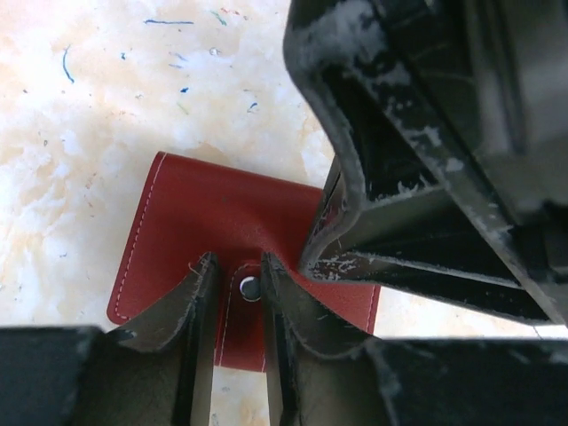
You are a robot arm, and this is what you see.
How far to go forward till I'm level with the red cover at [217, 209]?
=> 0.021 meters.
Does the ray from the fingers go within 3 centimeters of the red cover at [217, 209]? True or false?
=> true
